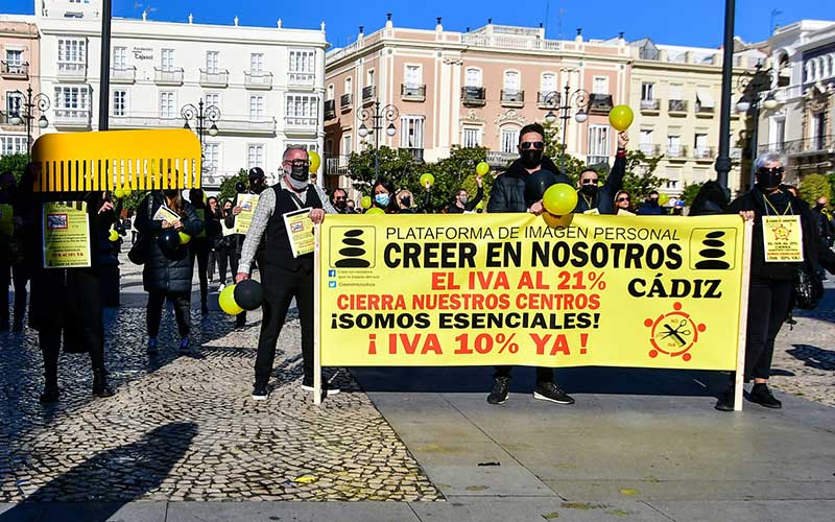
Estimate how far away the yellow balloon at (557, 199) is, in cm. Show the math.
Endpoints: (542, 199), (578, 199)
Physical span ≈ 25.2 cm
Span in pixels = 578 − 542 = 36 px
Focal length ≈ 880 px
Distance from the camera = focal length × physical span ÷ span in pixels = 880 × 25.2 ÷ 36 = 616.0 cm
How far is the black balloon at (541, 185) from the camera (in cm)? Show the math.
Endpoints: (554, 172), (526, 205)
Physical span ≈ 32.5 cm
Span in pixels = √((554 − 526)² + (205 − 172)²) = 43 px
Distance from the camera = focal length × physical span ÷ span in pixels = 880 × 32.5 ÷ 43 = 665.1 cm
